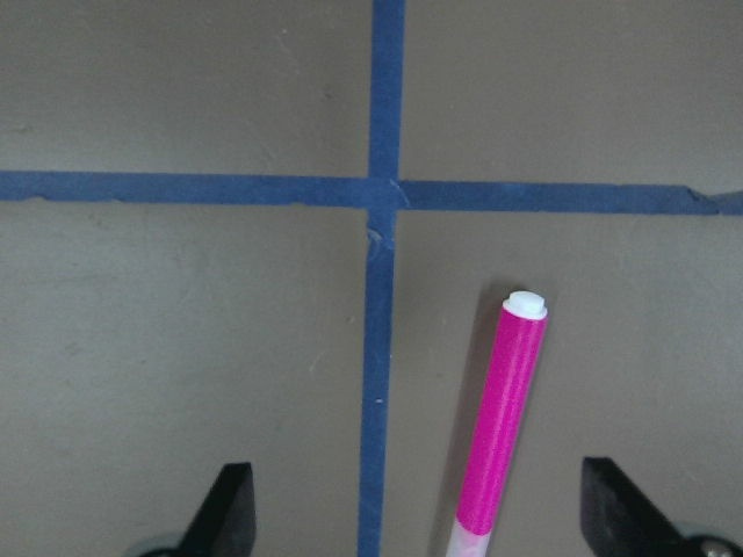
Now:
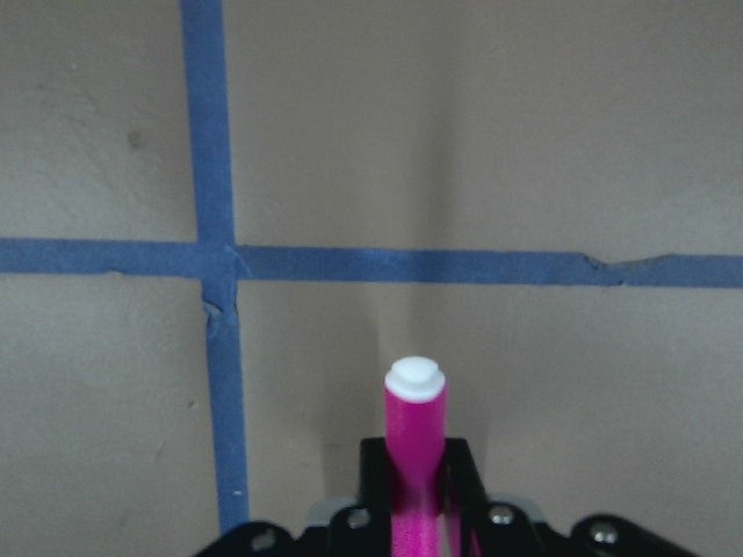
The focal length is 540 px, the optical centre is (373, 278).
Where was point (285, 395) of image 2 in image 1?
[428, 312]
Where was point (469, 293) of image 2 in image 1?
[589, 221]
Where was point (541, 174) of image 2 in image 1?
[654, 118]
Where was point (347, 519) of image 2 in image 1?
on the gripper
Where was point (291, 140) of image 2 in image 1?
[451, 91]
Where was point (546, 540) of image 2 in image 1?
on the gripper
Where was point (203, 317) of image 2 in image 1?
[366, 242]
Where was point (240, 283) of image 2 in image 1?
[399, 212]
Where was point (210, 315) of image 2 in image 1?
[372, 240]
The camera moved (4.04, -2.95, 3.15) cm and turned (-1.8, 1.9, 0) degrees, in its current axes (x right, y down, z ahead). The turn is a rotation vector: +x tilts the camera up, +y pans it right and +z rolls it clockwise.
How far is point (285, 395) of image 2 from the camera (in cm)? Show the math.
Match in image 1: (428, 312)
Lens distortion: small
Corrected for the turn = (428, 312) rotated by (1.8, -1.9, 0) degrees = (410, 295)
Disparity in x = 410 - 285 = 125 px
Pixels from centre = 410 - 373 = 37 px
Depth = (focal length · move right - pixels from centre · move ahead) / disparity = (540 · 4.04 - 37 · 3.15) / 125 = (2181.6 - 116.55) / 125 = 2065.05 / 125 = 16.5 cm
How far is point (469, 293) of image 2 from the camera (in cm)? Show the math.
Match in image 1: (589, 221)
Lens distortion: small
Corrected for the turn = (589, 221) rotated by (1.8, -1.9, 0) degrees = (569, 205)
Disparity in x = 569 - 469 = 100 px
Pixels from centre = 569 - 373 = 196 px
Depth = (focal length · move right - pixels from centre · move ahead) / disparity = (540 · 4.04 - 196 · 3.15) / 100 = (2181.6 - 617.4) / 100 = 1564.2 / 100 = 15.6 cm
